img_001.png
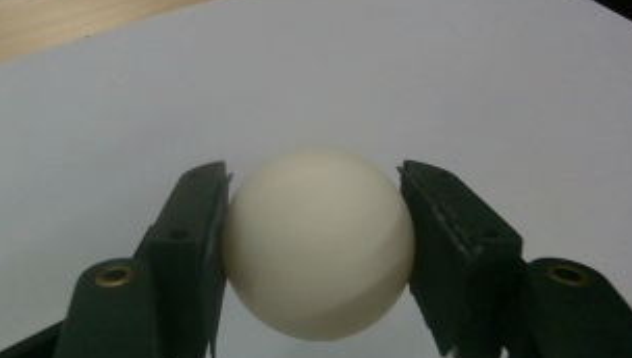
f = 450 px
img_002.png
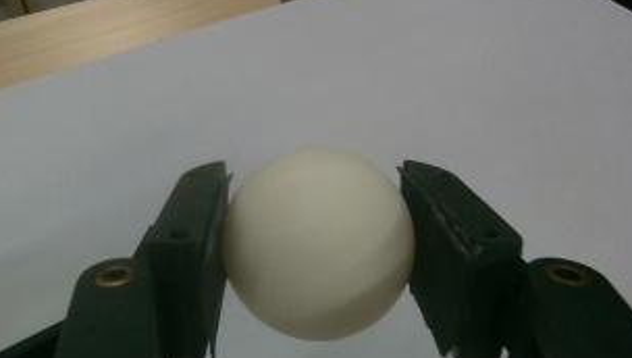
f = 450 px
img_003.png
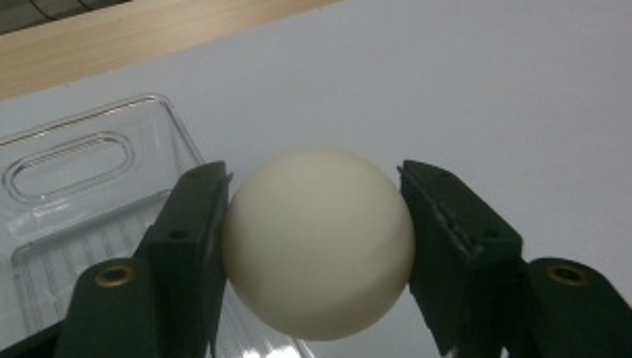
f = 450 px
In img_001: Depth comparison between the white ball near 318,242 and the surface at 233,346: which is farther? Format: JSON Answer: {"result": "surface at 233,346"}
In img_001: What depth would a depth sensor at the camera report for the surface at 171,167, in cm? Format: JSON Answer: {"result_cm": 22.5}
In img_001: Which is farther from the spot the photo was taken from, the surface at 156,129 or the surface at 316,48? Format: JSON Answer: {"result": "surface at 316,48"}
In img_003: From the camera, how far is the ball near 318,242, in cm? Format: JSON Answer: {"result_cm": 8.0}
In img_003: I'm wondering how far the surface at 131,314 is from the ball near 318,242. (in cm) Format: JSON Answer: {"result_cm": 3.4}
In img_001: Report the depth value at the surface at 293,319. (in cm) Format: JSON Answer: {"result_cm": 8.1}
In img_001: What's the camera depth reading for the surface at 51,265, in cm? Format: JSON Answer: {"result_cm": 18.2}
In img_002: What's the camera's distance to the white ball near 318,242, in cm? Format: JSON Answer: {"result_cm": 7.7}
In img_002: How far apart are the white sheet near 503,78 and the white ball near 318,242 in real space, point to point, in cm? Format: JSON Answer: {"result_cm": 31.9}
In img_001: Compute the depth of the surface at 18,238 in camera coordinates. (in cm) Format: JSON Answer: {"result_cm": 18.5}
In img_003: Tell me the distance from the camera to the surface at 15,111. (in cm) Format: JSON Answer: {"result_cm": 26.5}
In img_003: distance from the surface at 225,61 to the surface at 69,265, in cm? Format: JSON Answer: {"result_cm": 17.1}
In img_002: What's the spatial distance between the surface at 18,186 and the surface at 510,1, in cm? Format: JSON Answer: {"result_cm": 42.1}
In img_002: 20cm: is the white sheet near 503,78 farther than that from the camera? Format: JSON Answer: {"result": true}
